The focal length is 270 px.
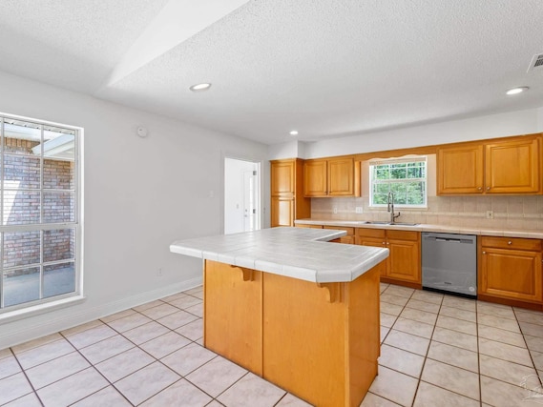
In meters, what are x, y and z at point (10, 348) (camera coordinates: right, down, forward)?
(-2.23, 1.24, 2.25)

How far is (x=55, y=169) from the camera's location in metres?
2.69

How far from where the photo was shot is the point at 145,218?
10.7 feet

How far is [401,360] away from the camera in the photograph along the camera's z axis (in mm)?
2076

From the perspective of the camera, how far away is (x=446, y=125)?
3.74 m

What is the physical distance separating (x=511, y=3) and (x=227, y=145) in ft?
11.7

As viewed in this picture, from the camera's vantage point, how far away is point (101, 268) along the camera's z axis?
9.39 ft

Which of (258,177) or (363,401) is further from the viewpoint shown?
(258,177)

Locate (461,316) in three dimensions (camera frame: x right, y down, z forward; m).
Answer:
(2.02, 1.21, 2.86)

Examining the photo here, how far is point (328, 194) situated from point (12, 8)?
169 inches

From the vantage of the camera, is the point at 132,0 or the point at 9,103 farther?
the point at 9,103

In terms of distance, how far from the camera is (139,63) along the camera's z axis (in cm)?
211

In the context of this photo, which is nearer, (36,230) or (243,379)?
(243,379)

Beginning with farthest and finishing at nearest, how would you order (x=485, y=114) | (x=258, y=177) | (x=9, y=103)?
1. (x=258, y=177)
2. (x=485, y=114)
3. (x=9, y=103)

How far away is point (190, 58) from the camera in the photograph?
200cm

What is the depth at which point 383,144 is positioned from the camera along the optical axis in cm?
426

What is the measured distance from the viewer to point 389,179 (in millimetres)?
4468

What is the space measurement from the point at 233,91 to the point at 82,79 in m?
1.39

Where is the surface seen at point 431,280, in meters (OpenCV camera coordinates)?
(2.13, 1.03, 3.56)

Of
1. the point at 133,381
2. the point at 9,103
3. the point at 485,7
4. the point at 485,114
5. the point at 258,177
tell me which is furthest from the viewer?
the point at 258,177

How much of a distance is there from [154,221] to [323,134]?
2.97 m

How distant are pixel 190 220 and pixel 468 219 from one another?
3.94 m

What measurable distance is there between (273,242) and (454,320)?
2155 mm
